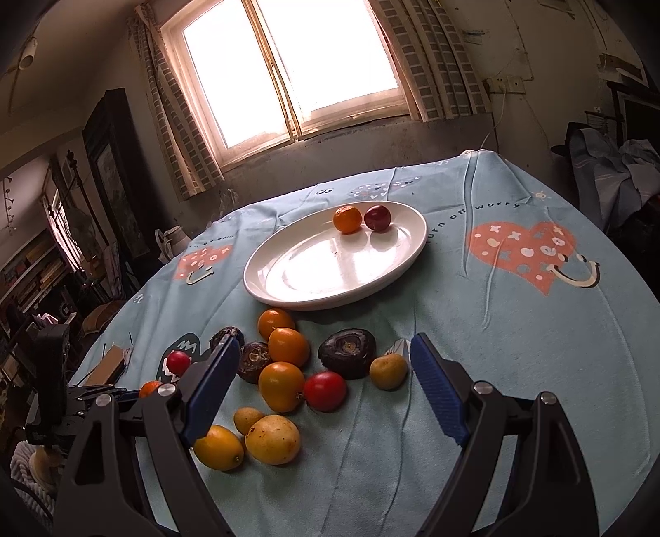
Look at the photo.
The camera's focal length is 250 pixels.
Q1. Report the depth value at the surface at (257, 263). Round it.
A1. It's 0.38 m away.

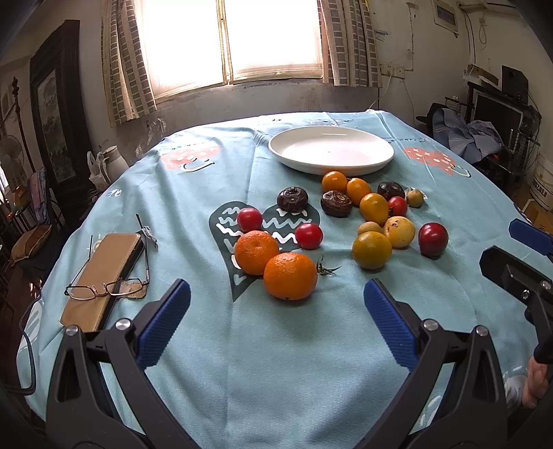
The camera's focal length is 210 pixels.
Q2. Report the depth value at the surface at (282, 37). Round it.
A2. It's 0.85 m away.

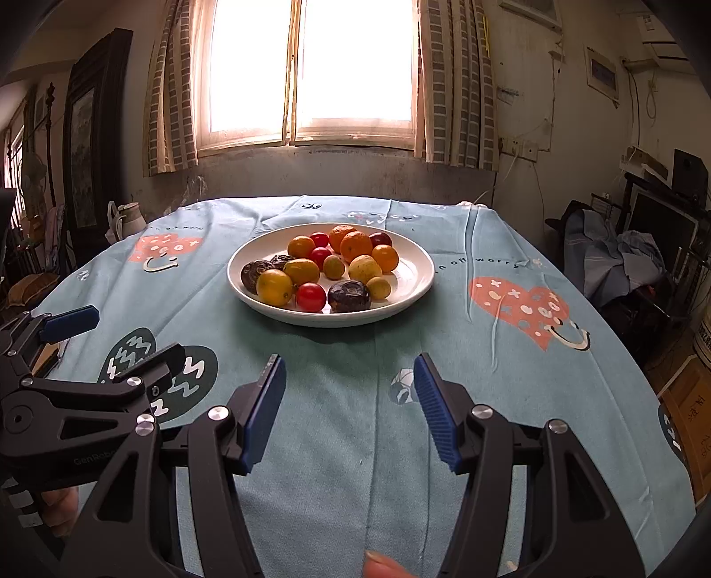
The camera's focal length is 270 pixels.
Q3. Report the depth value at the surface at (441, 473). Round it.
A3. It's 0.14 m away.

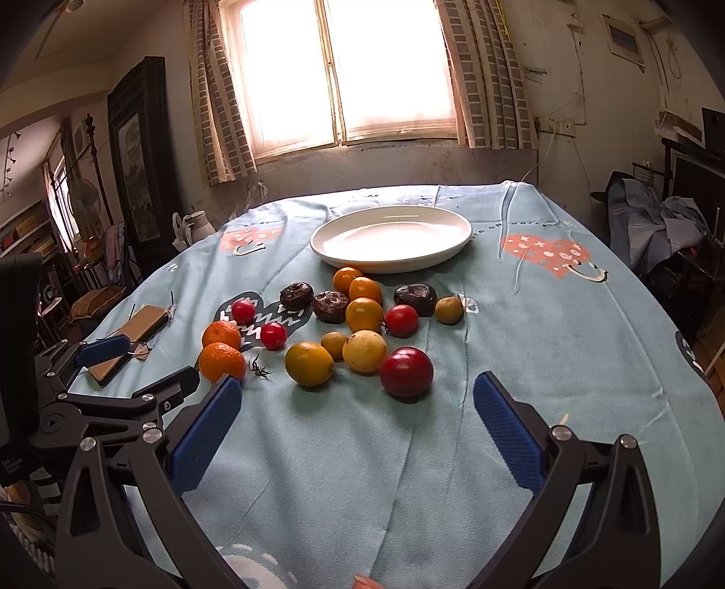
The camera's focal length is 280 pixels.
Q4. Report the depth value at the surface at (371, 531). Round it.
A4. It's 0.12 m away.

